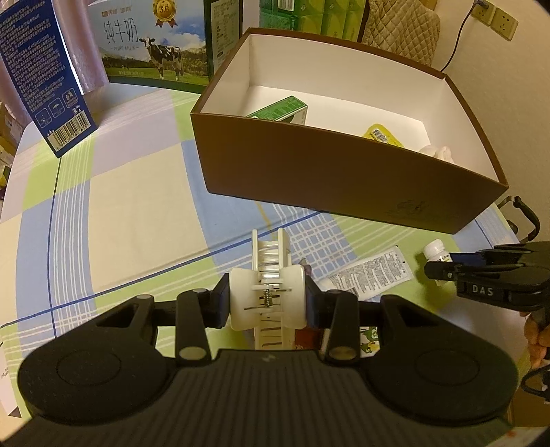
Q1. The quilted cushion near <402, 24> vs the milk case near <154, 45>, which is nearer the lens?
A1. The milk case is in front.

Q2. Camera-to-bottle near <433, 248> range in millimeters?
A2. About 226 mm.

Q3. Let me know how far beyond the brown box near <343, 179> the yellow packet near <383, 135> sits along the viewing direction. Report lengths in millimeters.
A3. The yellow packet near <383, 135> sits 111 mm further back.

Q4. Camera-to-green carton near <282, 111> range in millimeters?
A4. 294 mm.

Q5. How much more remote from the camera is pixel <139, 20> than pixel <232, 133> in millimeters?
A5. Estimated 73 mm.

Q6. How far into the scene is pixel <372, 280>, counting from the camera in millimeters?
A6. It's about 247 mm away.

Q7. need distance pixel <246, 282> to pixel <232, 133>
Report lengths in millimeters.
A7. Straight line: 132 mm.

Q8. Which sits further from the lens, pixel <200, 175> or pixel <209, 143>?
A8. The farther one is pixel <200, 175>.

